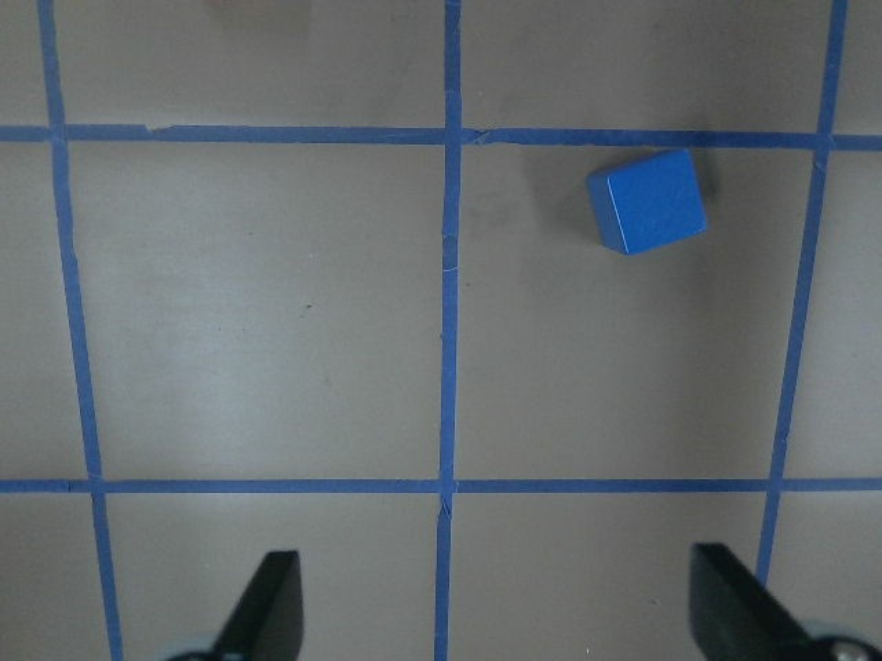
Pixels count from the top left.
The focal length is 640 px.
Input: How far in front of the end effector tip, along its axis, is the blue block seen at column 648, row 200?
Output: approximately 21.9 centimeters
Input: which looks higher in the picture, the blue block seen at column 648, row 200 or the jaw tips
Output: the blue block seen at column 648, row 200
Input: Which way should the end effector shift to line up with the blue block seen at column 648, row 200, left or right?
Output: right
